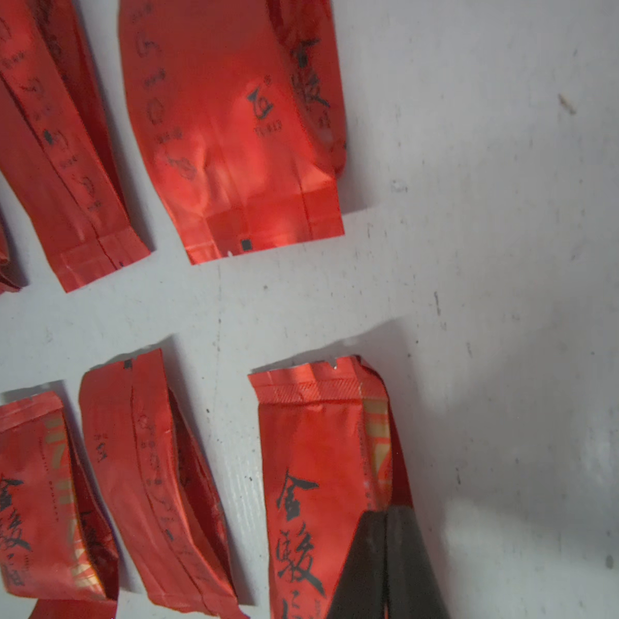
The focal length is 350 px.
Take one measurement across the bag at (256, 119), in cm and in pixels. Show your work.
True size ≈ 5.9 cm
Edge pixels: (135, 135), (344, 108)
Size in the image = √((344 - 135)² + (135 - 108)²) = 211 px
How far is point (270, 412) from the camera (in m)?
0.111
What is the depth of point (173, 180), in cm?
9.8
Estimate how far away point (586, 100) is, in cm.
8.0
